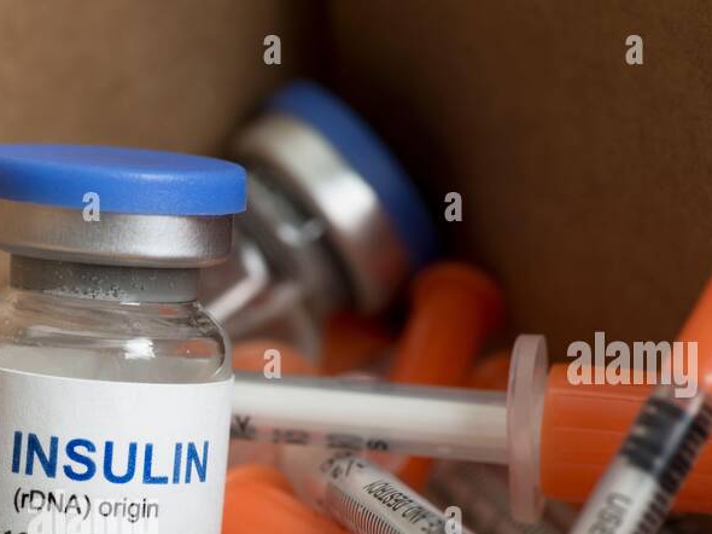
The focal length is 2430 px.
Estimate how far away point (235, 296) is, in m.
0.26
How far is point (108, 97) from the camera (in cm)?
26.5
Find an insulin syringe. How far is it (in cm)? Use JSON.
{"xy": [266, 411], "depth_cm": 21.8}
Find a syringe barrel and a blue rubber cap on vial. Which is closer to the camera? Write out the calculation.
Syringe barrel: at (371, 414), depth: about 21.9 cm
Blue rubber cap on vial: at (110, 179), depth: about 18.3 cm
Comparison: 18.3 < 21.9
Closer to the camera: blue rubber cap on vial
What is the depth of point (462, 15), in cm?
24.6
